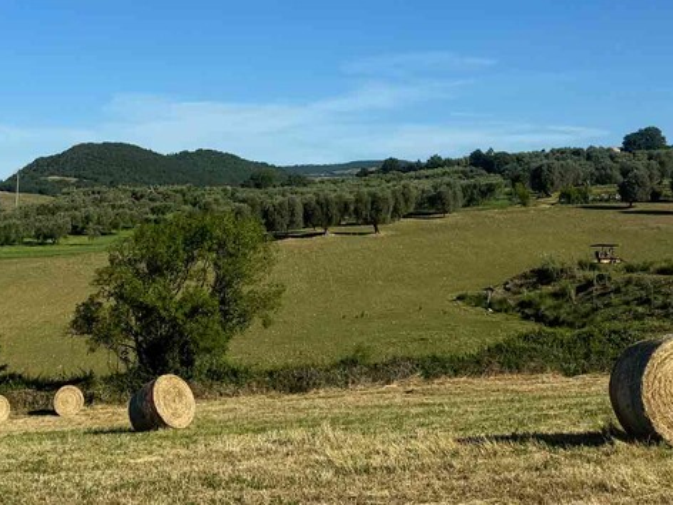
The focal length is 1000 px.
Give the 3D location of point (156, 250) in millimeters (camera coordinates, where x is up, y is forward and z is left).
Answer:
(71, 34435, 6261)

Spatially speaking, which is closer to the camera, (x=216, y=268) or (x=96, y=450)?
(x=96, y=450)

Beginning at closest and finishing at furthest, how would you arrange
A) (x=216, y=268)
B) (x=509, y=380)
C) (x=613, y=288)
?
1. (x=509, y=380)
2. (x=216, y=268)
3. (x=613, y=288)

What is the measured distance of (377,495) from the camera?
9916 millimetres

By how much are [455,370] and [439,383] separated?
4.30 ft

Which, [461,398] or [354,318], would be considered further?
[354,318]

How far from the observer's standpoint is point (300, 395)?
28.2 meters

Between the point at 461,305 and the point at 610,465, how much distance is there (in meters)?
51.1

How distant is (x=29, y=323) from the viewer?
6293 centimetres

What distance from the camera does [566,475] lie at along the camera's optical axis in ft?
33.9

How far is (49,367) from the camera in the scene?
142ft

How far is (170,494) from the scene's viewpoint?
1062cm

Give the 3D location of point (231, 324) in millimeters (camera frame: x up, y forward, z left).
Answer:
(-2511, 34779, 3668)

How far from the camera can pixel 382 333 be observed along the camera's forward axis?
170ft

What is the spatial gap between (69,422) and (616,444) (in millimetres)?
15668

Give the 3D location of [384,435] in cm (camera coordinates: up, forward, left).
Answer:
(-268, 1472, -69)

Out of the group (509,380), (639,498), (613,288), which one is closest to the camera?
(639,498)

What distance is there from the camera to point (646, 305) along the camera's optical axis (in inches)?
2075

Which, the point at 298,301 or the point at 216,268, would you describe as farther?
the point at 298,301

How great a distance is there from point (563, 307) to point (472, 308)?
21.4 ft

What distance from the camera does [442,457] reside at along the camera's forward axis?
1209 centimetres

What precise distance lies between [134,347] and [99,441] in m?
16.3

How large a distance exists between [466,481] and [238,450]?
472 centimetres
